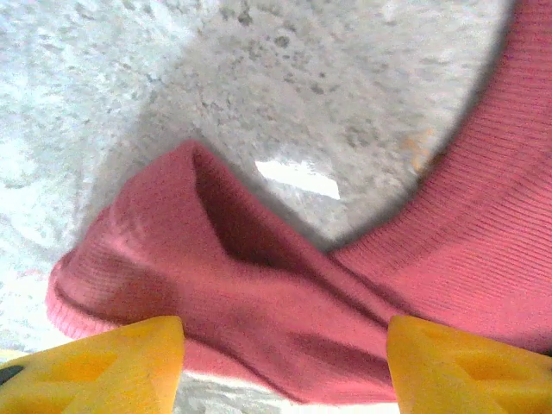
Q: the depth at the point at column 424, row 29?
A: Approx. 6.6 cm.
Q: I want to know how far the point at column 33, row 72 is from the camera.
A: Approx. 7.0 cm.
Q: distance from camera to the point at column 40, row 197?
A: Approx. 9.0 cm.
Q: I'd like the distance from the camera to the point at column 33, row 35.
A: Approx. 6.6 cm.
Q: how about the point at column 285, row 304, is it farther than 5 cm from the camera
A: Yep.
